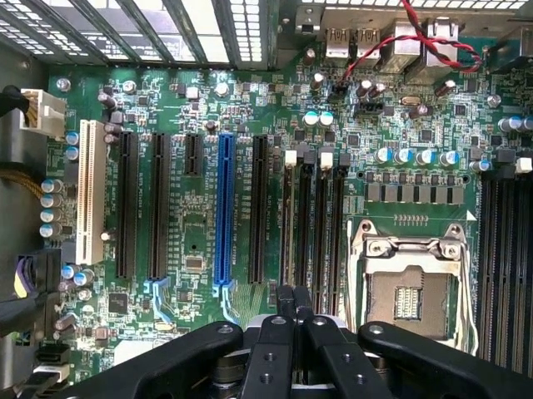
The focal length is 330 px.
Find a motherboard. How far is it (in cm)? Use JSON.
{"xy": [217, 187], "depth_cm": 19.9}
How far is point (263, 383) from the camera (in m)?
0.074
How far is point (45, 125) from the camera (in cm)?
18.5
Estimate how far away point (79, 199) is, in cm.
19.0
